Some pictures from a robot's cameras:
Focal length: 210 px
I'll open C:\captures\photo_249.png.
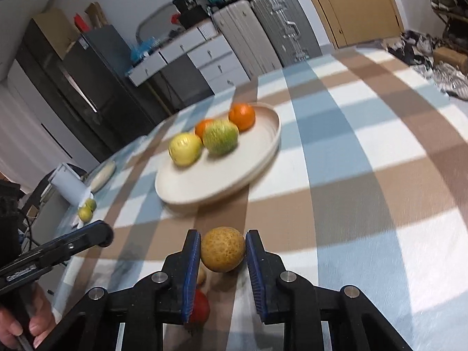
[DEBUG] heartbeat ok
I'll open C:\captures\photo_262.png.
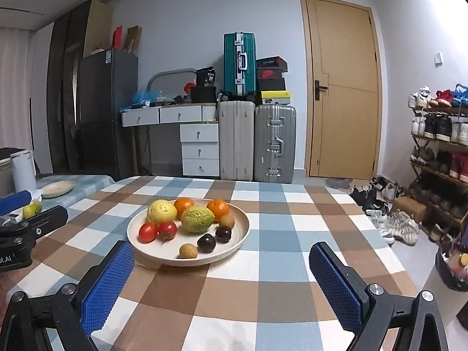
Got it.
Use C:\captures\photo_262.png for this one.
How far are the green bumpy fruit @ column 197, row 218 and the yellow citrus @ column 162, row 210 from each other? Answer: approximately 2.5 in
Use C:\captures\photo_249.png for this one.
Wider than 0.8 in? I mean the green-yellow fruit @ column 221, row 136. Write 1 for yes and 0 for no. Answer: 1
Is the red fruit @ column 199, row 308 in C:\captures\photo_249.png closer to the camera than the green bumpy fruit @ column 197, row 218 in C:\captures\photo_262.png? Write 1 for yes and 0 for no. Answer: 1
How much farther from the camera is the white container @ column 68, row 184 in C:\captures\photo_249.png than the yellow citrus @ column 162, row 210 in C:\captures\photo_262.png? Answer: 23.5 in
